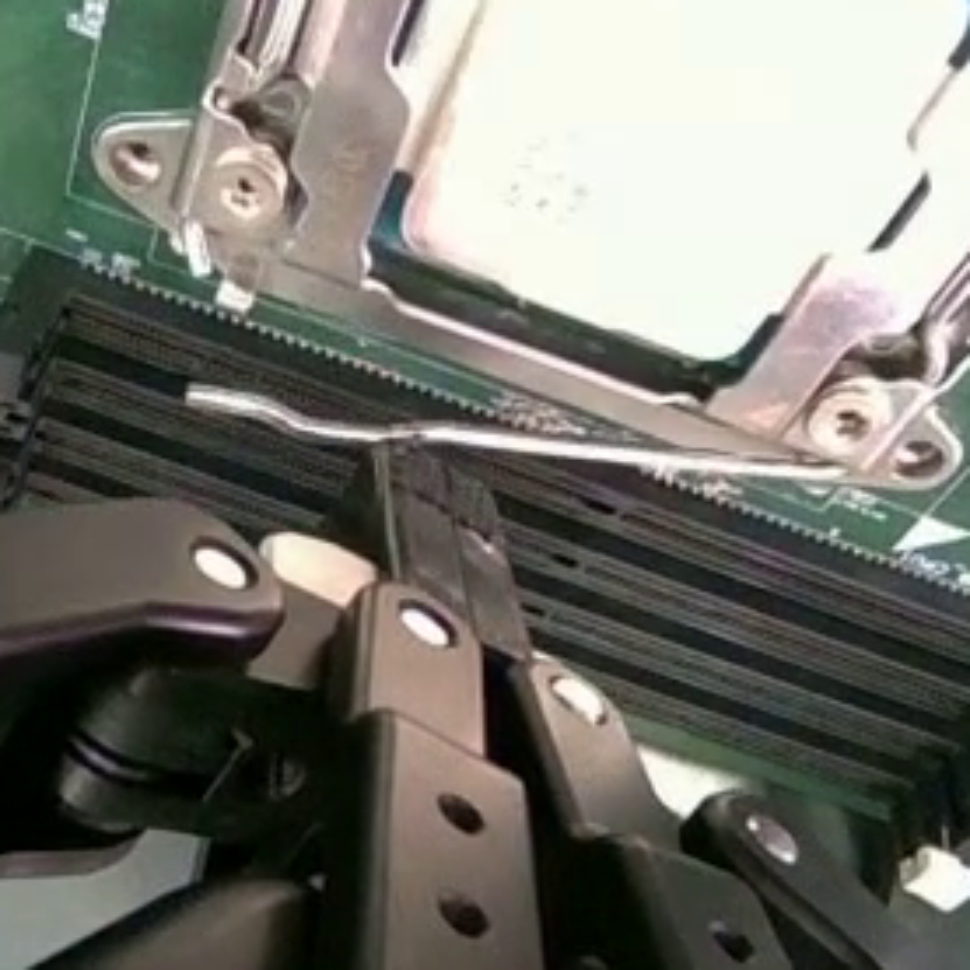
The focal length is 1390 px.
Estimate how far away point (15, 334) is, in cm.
15.1
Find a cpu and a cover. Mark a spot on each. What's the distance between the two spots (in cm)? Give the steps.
Cpu: at (712, 85), depth ≈ 12.3 cm
Cover: at (323, 29), depth ≈ 12.8 cm
Offset in the image plane ≈ 3.5 cm
Depth offset = 12.8 − 12.3 = 0.5 cm
Straight-line distance = √(offset in the image plane² + depth offset²) = √(3.5² + 0.5²) = 3.5 cm
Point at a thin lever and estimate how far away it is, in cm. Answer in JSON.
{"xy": [288, 418], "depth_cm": 16.5}
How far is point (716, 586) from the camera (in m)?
0.173
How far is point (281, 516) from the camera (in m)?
0.177
